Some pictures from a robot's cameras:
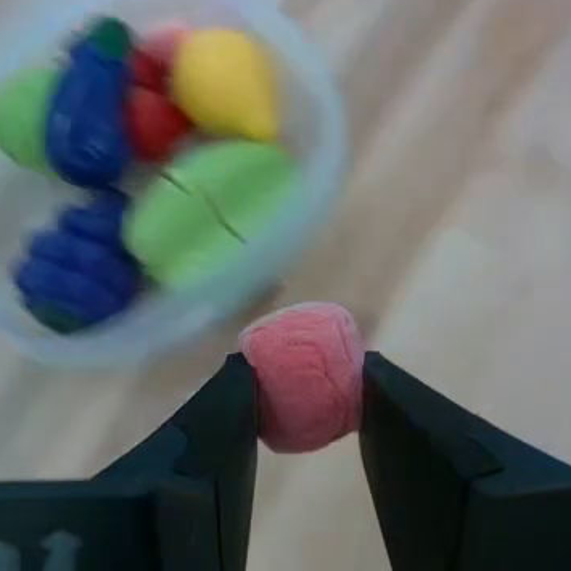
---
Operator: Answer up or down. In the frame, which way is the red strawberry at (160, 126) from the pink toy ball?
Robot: up
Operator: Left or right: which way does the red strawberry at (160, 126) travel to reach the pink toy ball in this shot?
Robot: right
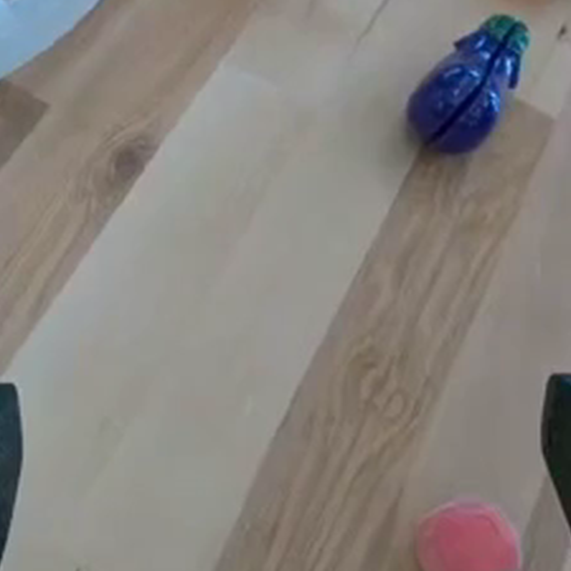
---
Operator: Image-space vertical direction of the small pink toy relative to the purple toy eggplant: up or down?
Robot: down
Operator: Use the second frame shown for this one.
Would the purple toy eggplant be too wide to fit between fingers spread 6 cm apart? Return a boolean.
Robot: false
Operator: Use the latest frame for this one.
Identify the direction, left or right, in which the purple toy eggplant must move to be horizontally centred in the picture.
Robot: left
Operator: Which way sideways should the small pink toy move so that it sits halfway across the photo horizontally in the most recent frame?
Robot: left
